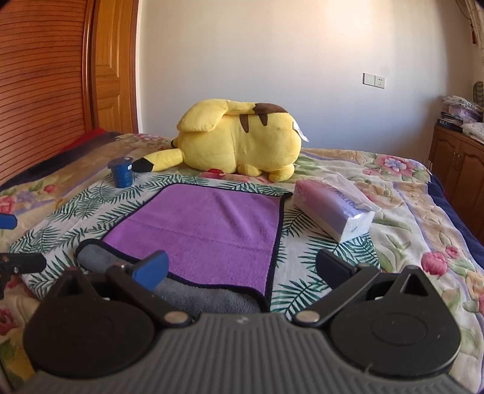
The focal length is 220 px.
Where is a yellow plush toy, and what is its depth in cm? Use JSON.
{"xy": [249, 138], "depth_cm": 62.5}
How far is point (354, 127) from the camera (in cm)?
142.5
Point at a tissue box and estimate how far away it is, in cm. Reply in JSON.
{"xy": [331, 209], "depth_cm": 36.6}
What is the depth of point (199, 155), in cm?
63.7
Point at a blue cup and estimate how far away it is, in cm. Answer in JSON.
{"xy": [121, 166], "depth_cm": 49.2}
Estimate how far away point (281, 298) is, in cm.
26.0
